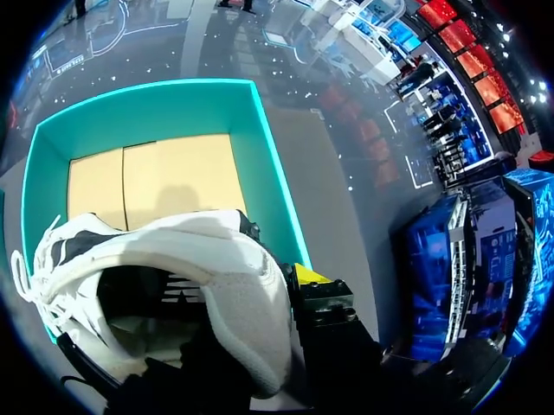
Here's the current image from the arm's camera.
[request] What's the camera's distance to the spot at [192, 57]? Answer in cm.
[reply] 43.0cm
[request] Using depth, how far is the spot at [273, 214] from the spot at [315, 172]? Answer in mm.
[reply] 228mm
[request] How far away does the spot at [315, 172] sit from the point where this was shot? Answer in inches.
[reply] 16.5in
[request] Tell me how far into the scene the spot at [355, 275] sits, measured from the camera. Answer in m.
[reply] 0.395m
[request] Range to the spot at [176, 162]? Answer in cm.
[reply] 27.6cm
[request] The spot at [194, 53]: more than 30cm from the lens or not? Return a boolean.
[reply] true
